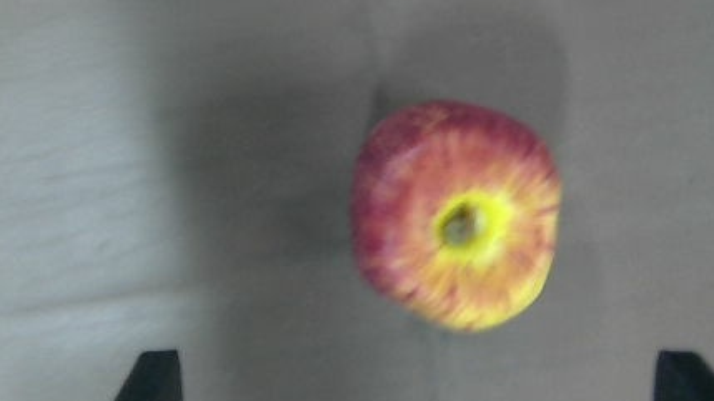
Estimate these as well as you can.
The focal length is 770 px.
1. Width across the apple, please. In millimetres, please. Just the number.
69
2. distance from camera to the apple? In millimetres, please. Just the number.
251
